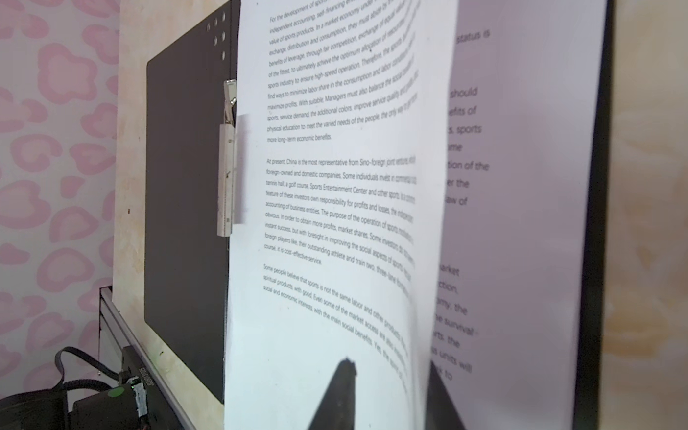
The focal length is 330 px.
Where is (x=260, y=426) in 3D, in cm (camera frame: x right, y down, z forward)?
(-5.4, 13.2, 23.9)

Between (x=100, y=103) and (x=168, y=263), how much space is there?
414 mm

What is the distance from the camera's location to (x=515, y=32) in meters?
0.101

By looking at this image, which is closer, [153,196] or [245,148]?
[245,148]

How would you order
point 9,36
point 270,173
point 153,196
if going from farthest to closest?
1. point 9,36
2. point 153,196
3. point 270,173

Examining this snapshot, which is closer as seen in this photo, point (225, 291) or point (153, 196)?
point (225, 291)

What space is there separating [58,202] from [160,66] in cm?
37.7

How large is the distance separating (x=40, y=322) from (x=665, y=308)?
82.4cm

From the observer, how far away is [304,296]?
0.200 m

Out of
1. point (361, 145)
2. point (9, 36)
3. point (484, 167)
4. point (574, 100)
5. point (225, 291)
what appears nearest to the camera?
point (574, 100)

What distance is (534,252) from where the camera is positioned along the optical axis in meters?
0.102

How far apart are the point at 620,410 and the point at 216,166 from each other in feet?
0.941

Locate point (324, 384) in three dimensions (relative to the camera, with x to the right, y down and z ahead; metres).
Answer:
(-0.009, 0.087, 0.191)

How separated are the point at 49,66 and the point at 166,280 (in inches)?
17.71

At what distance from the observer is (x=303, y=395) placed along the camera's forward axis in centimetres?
20.4

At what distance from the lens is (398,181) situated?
144mm

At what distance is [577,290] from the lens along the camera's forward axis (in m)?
0.094

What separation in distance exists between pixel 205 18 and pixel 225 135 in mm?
150

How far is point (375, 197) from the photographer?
15.6 cm

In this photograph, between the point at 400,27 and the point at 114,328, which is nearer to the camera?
the point at 400,27

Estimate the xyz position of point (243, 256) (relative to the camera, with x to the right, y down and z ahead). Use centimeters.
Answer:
(-7.0, 2.7, 24.8)

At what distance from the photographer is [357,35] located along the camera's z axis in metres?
0.163

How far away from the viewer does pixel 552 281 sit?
9.9cm
